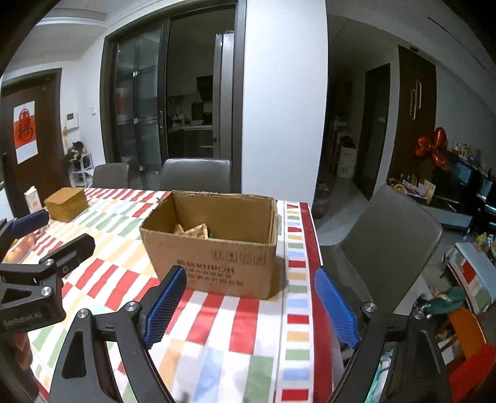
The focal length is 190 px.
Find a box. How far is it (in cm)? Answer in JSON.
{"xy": [235, 262], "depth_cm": 28.9}
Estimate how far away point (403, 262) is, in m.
0.458
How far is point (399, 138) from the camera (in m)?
1.653
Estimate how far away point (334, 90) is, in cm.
302.6
